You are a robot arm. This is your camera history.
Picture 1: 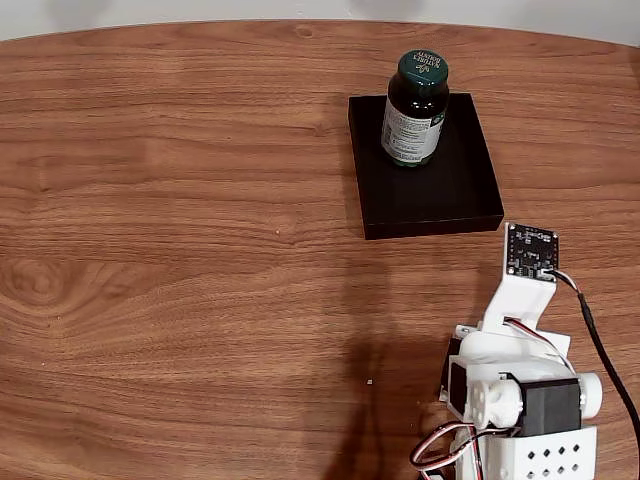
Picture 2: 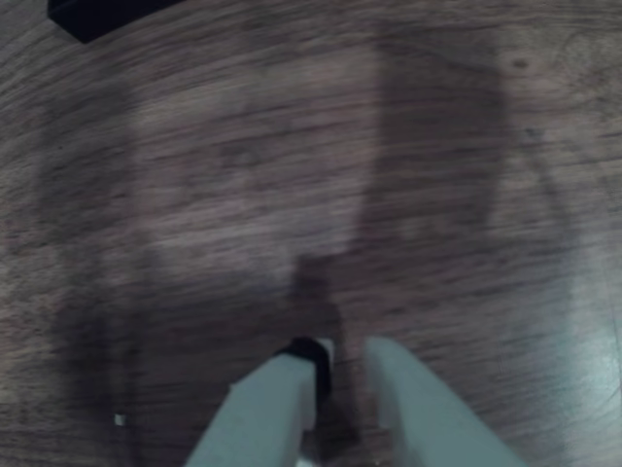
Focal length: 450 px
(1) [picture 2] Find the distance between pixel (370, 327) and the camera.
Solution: around 50 millimetres
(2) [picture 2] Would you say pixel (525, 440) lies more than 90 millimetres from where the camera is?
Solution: no
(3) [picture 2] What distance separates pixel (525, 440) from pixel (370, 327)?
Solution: around 26 millimetres
